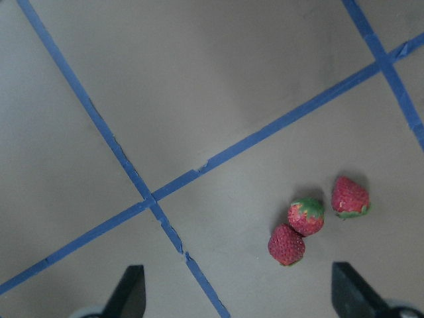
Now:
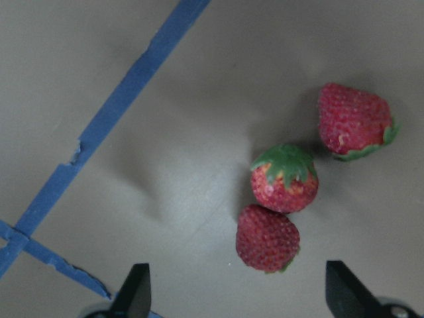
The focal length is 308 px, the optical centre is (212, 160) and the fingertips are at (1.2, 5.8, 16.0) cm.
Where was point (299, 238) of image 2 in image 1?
[304, 250]
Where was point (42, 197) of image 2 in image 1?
[174, 182]
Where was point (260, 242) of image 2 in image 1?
[284, 243]
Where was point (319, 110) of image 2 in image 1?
[334, 187]
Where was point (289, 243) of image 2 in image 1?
[299, 249]
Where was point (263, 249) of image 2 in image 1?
[284, 247]
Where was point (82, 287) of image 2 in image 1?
[169, 241]
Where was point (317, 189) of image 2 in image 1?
[322, 225]
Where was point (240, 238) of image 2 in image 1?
[273, 238]
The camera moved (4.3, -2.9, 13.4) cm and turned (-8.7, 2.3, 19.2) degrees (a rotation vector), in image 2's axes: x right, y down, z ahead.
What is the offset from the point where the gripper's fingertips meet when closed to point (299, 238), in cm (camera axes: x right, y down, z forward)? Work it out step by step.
Same point in image 1: (304, 250)
Lens distortion: small
Without the rotation = (304, 250) rotated by (8.7, -2.3, -19.2) degrees = (305, 170)
Parallax in y = 170 − 238 = -68 px
Pixels from centre = 170 − 160 = 10 px
Depth = (focal length × move down − pixels from centre × move ahead) / parallax = (308 × (-2.9) − 10 × 13.4) / (-68) = (-893.2 − 134) / (-68) = -1027.2 / (-68) = 15.1 cm
Right of the camera = (x − centre x) × depth / focal length = (299 − 212) × 15.1 / 308 = 4.3 cm
Down from the camera = (y − centre y) × depth / focal length = (238 − 160) × 15.1 / 308 = 3.8 cm
Offset = (right, down, depth) − fingertips = (4.3, 3.8, 15.1) − (1.2, 5.8, 16.0) = (3.1, -2.0, -0.9) cm
Between the fingers? no
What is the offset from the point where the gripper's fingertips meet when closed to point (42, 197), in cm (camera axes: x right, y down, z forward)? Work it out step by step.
Same point in image 1: (174, 182)
Lens distortion: small
Without the rotation = (174, 182) rotated by (8.7, -2.3, -19.2) degrees = (163, 149)
Parallax in x = 163 − 42 = 121 px
Pixels from centre = 163 − 212 = -49 px
Depth = (focal length × move right − pixels from centre × move ahead) / parallax = (308 × 4.3 − (-49) × 13.4) / 121 = (1324.4 − (-656.6)) / 121 = 1981 / 121 = 16.4 cm
Right of the camera = (x − centre x) × depth / focal length = (42 − 212) × 16.4 / 308 = -9.1 cm
Down from the camera = (y − centre y) × depth / focal length = (197 − 160) × 16.4 / 308 = 2.0 cm
Offset = (right, down, depth) − fingertips = (-9.1, 2.0, 16.4) − (1.2, 5.8, 16.0) = (-10.3, -3.8, 0.4) cm
Between the fingers? no
